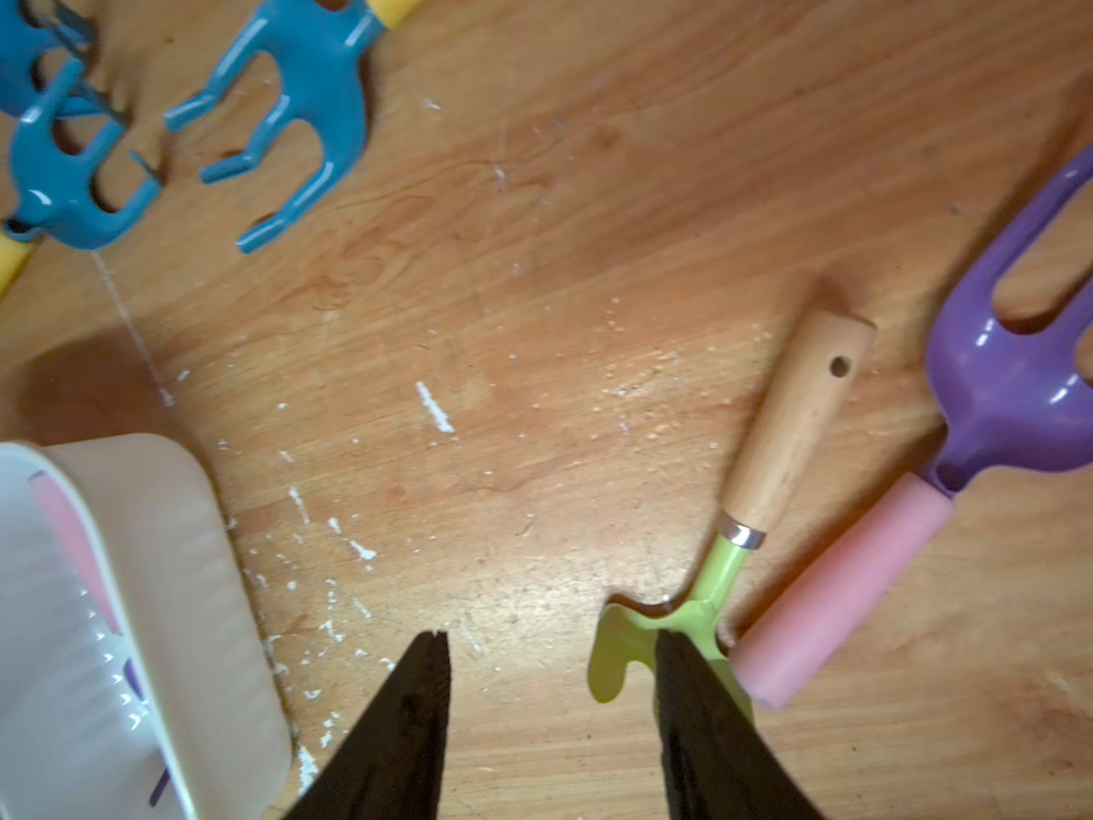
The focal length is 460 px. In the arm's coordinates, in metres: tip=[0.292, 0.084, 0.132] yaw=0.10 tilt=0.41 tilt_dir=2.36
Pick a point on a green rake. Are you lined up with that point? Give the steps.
Green rake: at (764, 482)
Going straight down, the gripper lands at: (635, 484)
Error right in the picture ≈ 0.049 m
Error up in the picture ≈ 0.011 m
Picture right, in the arm's axes = (cos(yaw), sin(yaw)) = (cos(0.10), sin(0.10)) = (0.995, 0.100)
Picture up, in the arm's axes = (-sin(yaw), cos(yaw)) = (-0.100, 0.995)
Move = error right · picture right + error up · picture up = 0.049 · (0.995, 0.100) + 0.011 · (-0.100, 0.995) = (0.048, 0.016) m
Goal = tip + move = (0.292, 0.084) + (0.048, 0.016) = (0.340, 0.100) m
Length of the move = √(0.048² + 0.016²) = 0.051 m
Lined up (within 0.02 m)? 0.051 ≥ 0.02, so no
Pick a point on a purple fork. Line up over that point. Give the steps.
Purple fork: at (1027, 397)
Going straight down, the gripper lands at: (635, 484)
Error right in the picture ≈ 0.135 m
Error up in the picture ≈ 0.043 m
Picture right, in the arm's axes = (cos(yaw), sin(yaw)) = (cos(0.10), sin(0.10)) = (0.995, 0.100)
Picture up, in the arm's axes = (-sin(yaw), cos(yaw)) = (-0.100, 0.995)
Move = error right · picture right + error up · picture up = 0.135 · (0.995, 0.100) + 0.043 · (-0.100, 0.995) = (0.130, 0.056) m
Goal = tip + move = (0.292, 0.084) + (0.130, 0.056) = (0.422, 0.140) m
Length of the move = √(0.130² + 0.056²) = 0.142 m
Lined up before moving (within 0.02 m)? 0.142 ≥ 0.02, so no
